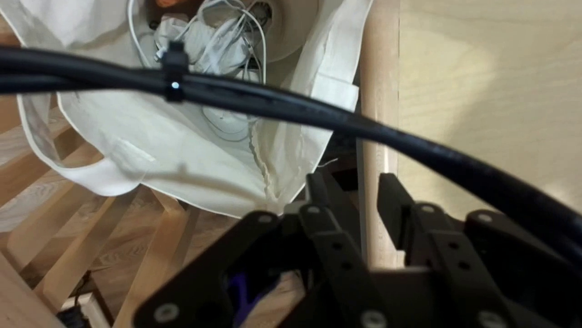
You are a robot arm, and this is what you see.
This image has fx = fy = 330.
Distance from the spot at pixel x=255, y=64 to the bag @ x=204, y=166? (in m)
0.248 metres
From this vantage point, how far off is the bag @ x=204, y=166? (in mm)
305 millimetres
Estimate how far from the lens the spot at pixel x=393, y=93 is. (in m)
0.294 metres
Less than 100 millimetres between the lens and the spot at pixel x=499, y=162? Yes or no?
no
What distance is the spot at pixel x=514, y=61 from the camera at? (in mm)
309 millimetres
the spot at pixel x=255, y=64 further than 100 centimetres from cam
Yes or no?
no
